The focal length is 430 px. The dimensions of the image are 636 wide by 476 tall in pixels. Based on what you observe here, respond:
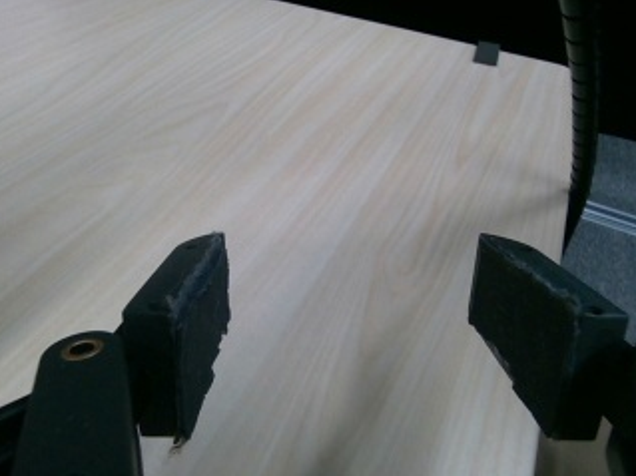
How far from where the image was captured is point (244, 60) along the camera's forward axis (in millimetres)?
362

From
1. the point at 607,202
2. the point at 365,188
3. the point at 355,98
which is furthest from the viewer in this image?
the point at 607,202

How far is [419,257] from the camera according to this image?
220 millimetres

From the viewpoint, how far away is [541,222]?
0.798 ft

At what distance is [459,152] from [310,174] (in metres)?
0.103

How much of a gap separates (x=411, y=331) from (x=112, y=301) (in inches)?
5.27

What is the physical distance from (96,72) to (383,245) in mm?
273

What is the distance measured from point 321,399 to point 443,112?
0.237m

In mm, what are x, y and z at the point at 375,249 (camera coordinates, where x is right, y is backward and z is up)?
(30, -222, -6)

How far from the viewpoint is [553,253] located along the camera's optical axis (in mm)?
226

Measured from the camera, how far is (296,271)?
21.0cm

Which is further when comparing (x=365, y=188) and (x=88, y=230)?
(x=365, y=188)

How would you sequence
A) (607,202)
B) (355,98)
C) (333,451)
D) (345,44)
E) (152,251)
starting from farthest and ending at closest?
(607,202)
(345,44)
(355,98)
(152,251)
(333,451)

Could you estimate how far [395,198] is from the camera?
25.1 centimetres

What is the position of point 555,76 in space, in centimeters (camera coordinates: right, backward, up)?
(20.5, -37.3, 13.9)

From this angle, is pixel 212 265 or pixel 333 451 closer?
pixel 212 265

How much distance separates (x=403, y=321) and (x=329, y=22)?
34.7cm

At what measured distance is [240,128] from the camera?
0.293 meters

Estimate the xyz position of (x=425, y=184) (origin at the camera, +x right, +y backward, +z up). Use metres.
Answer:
(0.065, -0.262, 0.032)

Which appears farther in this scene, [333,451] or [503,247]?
[333,451]

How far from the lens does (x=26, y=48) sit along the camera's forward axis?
36.1 centimetres

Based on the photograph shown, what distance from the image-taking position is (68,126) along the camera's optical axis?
28.5cm

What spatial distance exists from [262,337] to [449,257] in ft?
0.338
